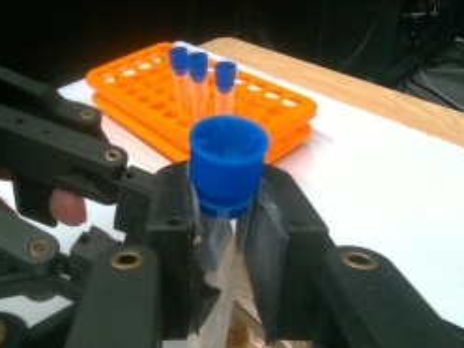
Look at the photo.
[request] Grasp planning: width of the blue cap at pixel column 227, row 137?
[reply] approx. 0.5 inches
[request] Can you estimate how long the blue cap at pixel column 227, row 137 is?
[reply] approx. 0.8 inches
[request] Need the closer of the blue-capped test tube at pixel column 197, row 58 and the orange rack at pixel column 131, row 83 to the camera.
[reply] the blue-capped test tube
[request] Range to the blue cap at pixel column 227, row 137?
[reply] approx. 2.9 inches
[request] how far between the blue-capped test tube at pixel column 197, row 58 and the blue cap at pixel column 227, row 137
[reply] approx. 9.9 inches
